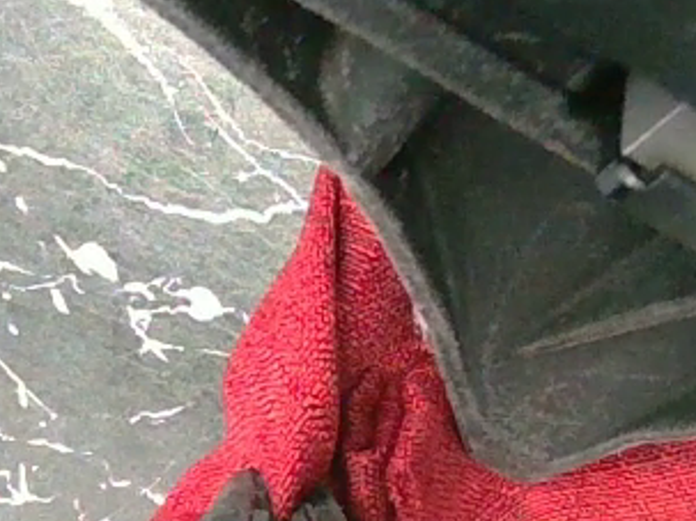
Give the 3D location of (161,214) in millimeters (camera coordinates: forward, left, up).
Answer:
(180, 34, 8)

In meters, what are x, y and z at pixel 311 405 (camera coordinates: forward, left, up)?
(0.131, 0.005, -0.019)

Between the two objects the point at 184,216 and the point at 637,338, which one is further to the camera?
the point at 184,216

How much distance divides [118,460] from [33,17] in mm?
83

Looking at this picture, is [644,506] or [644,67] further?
[644,506]

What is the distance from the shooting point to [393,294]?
0.149m

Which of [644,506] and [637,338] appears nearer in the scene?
[637,338]

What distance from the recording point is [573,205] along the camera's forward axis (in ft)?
0.359

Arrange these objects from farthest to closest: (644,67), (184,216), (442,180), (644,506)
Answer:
(184,216) > (644,506) > (442,180) > (644,67)

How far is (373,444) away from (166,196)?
6.5 cm

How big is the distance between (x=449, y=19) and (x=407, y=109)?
0.66 inches

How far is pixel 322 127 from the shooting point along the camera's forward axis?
0.093 m

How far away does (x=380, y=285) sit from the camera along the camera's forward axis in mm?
148

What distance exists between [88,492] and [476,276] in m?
0.107

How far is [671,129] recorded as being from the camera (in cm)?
7.1

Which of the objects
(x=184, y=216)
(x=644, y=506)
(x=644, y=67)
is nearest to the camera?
(x=644, y=67)

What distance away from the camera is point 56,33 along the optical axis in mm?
179

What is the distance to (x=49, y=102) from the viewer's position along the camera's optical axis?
0.181 m

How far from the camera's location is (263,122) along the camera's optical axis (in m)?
0.174

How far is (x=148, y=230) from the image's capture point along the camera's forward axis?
181mm

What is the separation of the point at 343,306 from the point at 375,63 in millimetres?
61

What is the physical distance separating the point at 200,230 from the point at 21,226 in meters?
0.035

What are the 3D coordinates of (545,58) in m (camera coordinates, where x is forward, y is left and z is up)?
(0.076, -0.014, 0.015)
